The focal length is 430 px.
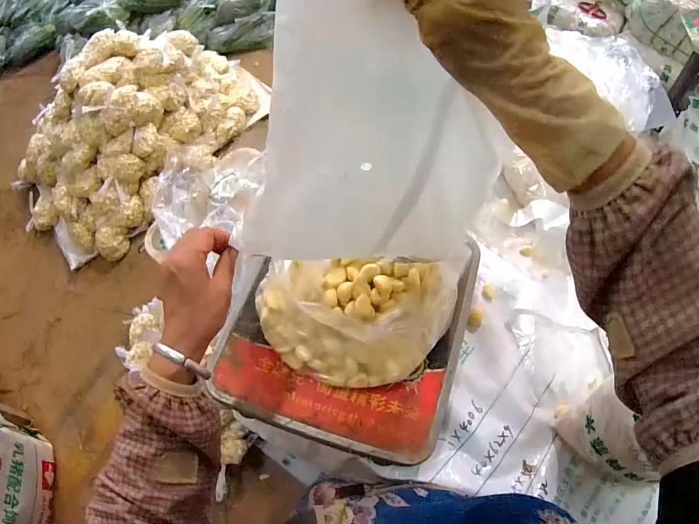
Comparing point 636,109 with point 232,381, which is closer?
point 232,381

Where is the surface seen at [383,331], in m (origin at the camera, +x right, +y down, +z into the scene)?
(0.037, 0.076, 0.462)

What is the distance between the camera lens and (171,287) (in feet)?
1.039

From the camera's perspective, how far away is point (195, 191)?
108.6 cm

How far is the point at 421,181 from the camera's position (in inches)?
12.37

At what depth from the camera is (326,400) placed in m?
0.487

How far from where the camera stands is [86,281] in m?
1.477

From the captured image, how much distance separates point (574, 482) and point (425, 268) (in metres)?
0.399

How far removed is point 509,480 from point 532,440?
75 mm

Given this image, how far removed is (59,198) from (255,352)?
4.719 feet

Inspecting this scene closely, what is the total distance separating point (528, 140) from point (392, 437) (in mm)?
377

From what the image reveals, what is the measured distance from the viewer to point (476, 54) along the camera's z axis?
17.4cm

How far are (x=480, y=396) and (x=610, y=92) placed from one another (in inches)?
28.15

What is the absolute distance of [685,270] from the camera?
0.167 meters

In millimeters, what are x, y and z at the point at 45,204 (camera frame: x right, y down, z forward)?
(-1392, -270, 1566)

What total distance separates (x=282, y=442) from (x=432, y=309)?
0.851 metres

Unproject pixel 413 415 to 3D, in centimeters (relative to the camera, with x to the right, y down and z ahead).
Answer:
(7.5, 18.2, 47.6)

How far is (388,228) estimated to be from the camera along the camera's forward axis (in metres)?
0.350

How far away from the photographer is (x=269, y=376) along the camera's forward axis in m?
0.496
